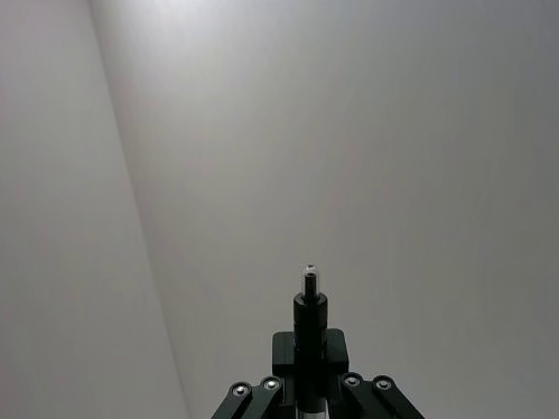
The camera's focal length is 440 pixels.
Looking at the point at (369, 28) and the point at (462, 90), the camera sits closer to the point at (462, 90).
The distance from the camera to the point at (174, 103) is 79.4 cm.
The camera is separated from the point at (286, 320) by 63.1 cm.
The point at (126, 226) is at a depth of 92.2 cm.
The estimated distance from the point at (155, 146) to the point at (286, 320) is 46.3 cm.
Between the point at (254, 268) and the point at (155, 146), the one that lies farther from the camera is the point at (155, 146).
